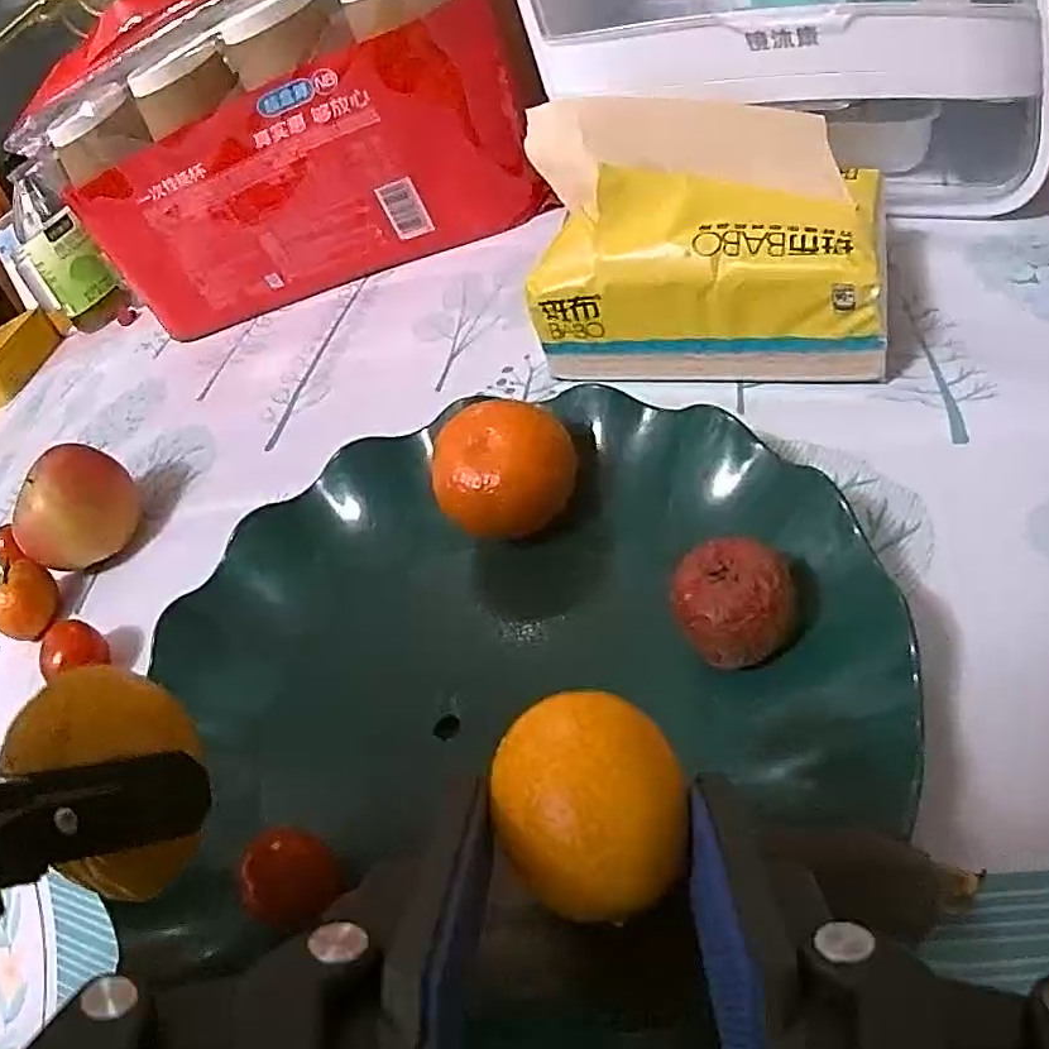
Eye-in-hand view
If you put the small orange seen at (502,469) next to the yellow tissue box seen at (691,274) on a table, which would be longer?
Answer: The yellow tissue box.
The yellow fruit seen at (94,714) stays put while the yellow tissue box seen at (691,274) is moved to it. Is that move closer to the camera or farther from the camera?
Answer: Closer.
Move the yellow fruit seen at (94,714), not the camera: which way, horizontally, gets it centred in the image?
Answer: Right.
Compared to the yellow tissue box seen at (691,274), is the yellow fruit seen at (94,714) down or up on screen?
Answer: Down.
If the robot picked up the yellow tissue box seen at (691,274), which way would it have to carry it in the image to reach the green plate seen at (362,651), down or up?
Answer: Down.
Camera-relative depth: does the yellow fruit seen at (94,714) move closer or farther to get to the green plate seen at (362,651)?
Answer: Farther.
